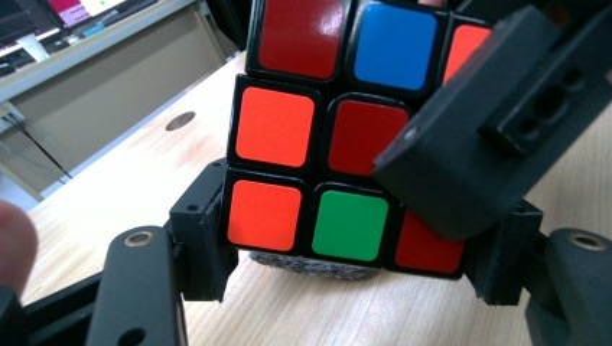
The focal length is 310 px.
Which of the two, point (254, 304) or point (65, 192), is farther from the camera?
point (65, 192)

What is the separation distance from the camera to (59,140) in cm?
129.6

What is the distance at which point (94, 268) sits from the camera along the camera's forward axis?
268mm

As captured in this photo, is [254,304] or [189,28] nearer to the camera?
[254,304]

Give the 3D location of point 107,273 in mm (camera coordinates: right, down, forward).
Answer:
(-37, 19, 59)

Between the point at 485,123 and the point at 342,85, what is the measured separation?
0.034 metres

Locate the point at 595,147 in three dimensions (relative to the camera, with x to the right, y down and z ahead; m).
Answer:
(0.182, -0.016, 0.195)

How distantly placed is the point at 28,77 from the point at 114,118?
0.333 metres

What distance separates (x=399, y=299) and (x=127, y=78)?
5.473ft

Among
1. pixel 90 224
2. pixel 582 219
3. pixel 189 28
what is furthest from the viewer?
pixel 189 28

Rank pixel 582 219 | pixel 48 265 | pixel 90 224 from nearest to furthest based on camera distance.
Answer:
pixel 582 219 < pixel 48 265 < pixel 90 224

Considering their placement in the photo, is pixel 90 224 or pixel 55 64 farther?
pixel 55 64

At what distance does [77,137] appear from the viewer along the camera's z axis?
1.342 m

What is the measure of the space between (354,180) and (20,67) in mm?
1763

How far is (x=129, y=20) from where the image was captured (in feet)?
4.811

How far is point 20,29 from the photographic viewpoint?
1410 mm

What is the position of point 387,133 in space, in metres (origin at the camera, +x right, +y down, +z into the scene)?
(0.019, -0.009, 0.071)

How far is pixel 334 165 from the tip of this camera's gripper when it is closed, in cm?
4.1

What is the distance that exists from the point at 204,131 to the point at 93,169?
17.8 centimetres

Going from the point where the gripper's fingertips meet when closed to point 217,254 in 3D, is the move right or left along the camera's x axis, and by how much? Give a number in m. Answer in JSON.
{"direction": "left", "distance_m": 0.032}

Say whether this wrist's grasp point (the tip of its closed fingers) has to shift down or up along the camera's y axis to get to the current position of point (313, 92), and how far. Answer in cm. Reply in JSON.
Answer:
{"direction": "up", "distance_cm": 2.6}

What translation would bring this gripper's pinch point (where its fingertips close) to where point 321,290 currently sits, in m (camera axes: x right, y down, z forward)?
(-0.001, 0.062, 0.070)

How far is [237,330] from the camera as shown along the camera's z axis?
0.182 meters

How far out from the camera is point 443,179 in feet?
0.161

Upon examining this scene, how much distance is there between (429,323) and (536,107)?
0.135 m

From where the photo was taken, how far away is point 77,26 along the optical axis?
1558 millimetres

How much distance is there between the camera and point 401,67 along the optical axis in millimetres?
69
